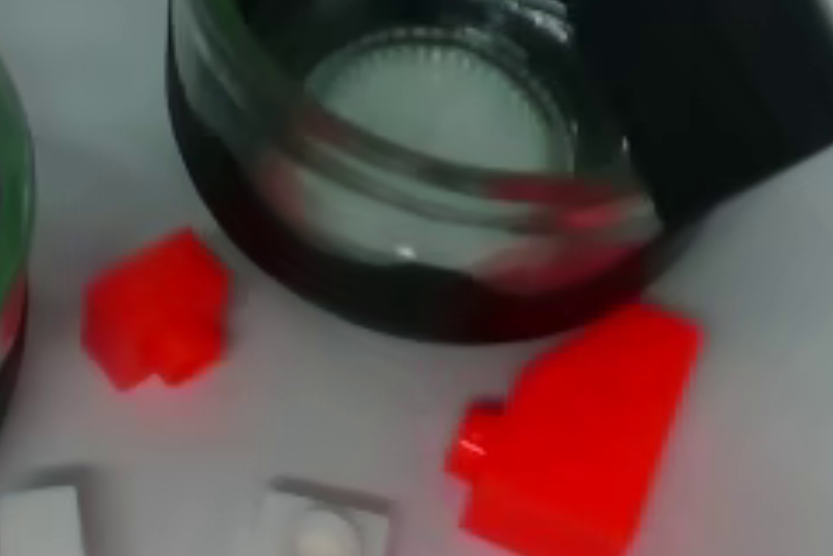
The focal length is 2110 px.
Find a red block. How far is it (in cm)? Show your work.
Pixel: (561, 463)
Endpoints: (522, 550), (609, 317)
Size in pixels = sqrt((609 - 522)^2 + (550 - 317)^2) = 249 px
True size ≈ 3.0 cm
Depth = focal length * true size / size in pixels = 2110 * 3.0 / 249 = 25.4 cm
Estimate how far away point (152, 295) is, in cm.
25.4
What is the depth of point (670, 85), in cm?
19.6
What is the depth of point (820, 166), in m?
0.290
